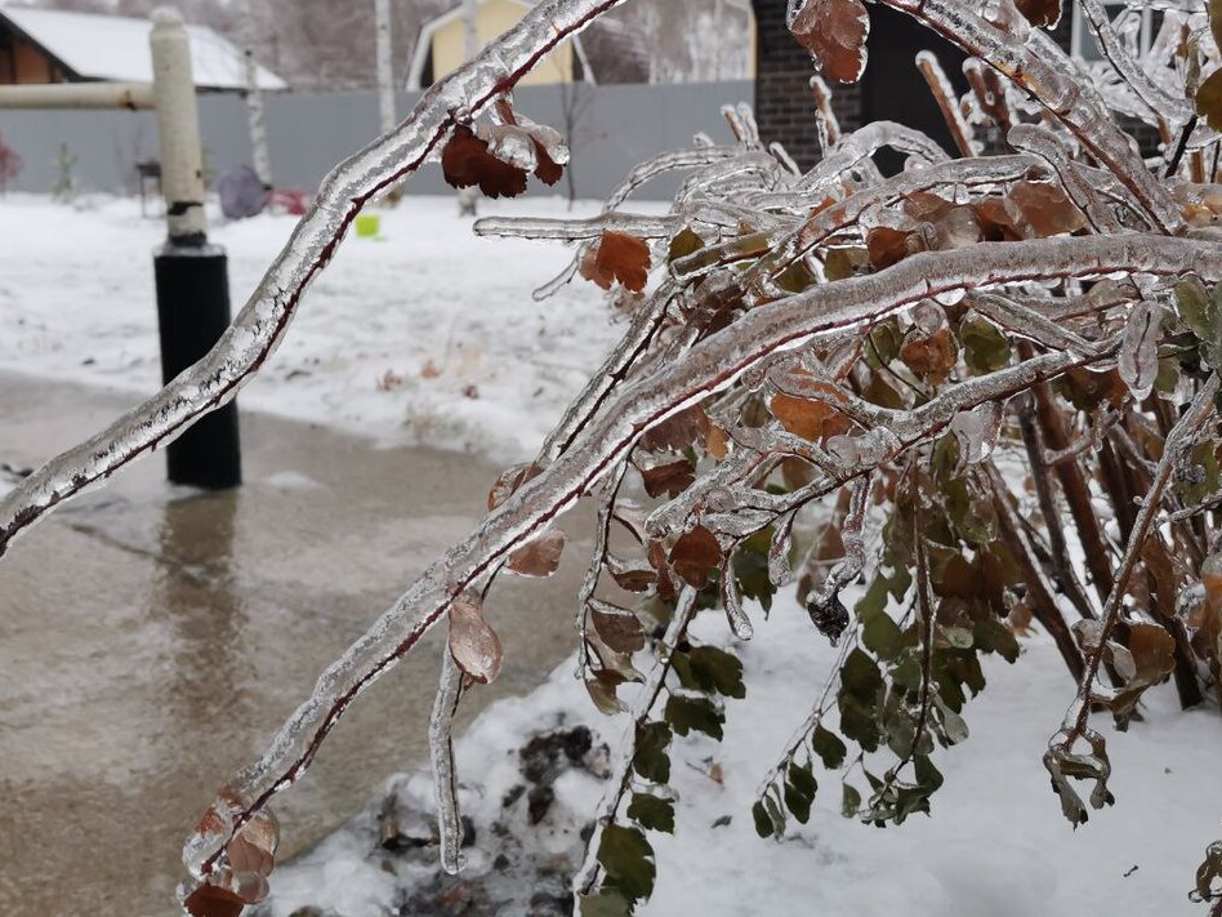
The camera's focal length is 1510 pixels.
Query: need width of the metal pipe at <188, 259>
In m, please.
Result: 0.17 m or so.
Query: From end to end, how long is the metal pipe at <188, 259>? In m, please.
Result: 1.17 m.
Query: Quick one: depth of the metal pipe at <188, 259>? In m, please.
Result: 3.66 m from the camera.
